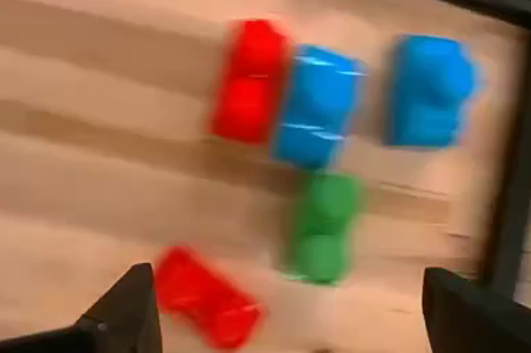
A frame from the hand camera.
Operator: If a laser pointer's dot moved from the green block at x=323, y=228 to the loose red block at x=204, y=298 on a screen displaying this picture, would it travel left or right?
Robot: Left
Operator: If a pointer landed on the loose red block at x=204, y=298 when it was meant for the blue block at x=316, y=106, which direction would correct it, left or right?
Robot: Right
